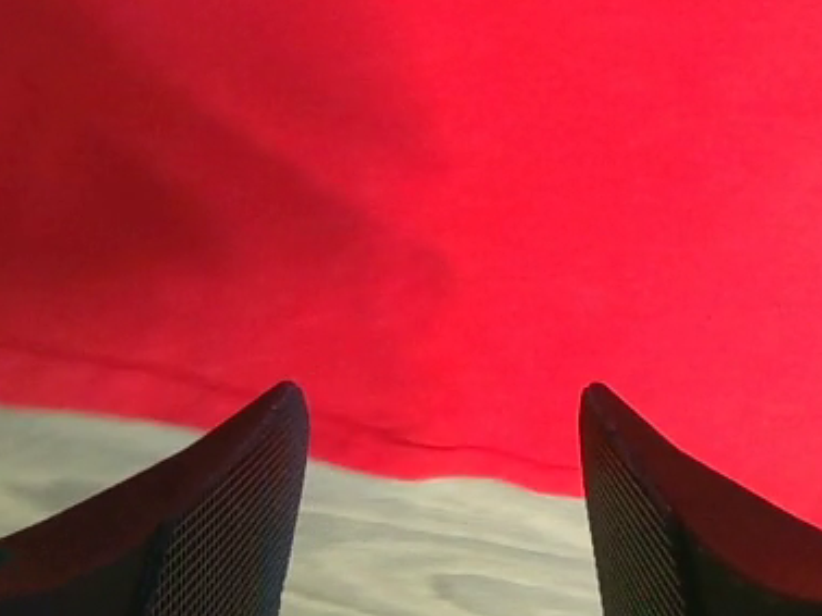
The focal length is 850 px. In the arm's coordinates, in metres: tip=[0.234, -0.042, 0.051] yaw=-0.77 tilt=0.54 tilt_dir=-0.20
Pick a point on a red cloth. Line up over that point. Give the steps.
Red cloth: pixel (440, 96)
Going straight down, the gripper lands at: (351, 285)
Gap right in the picture ≈ 0.021 m
Gap up in the picture ≈ 0.039 m
Picture right, in the arm's axes = (cos(yaw), sin(yaw)) = (cos(-0.77), sin(-0.77)) = (0.718, -0.696)
Picture up, in the arm's axes = (-sin(yaw), cos(yaw)) = (0.696, 0.718)
Move = gap right · picture right + gap up · picture up = 0.021 · (0.718, -0.696) + 0.039 · (0.696, 0.718) = (0.042, 0.013) m
New position = tip + move = (0.234, -0.042) + (0.042, 0.013) = (0.276, -0.029) m
Length of the move = √(0.042² + 0.013²) = 0.044 m
Lined up before moving (within 0.02 m)? 0.044 ≥ 0.02, so no
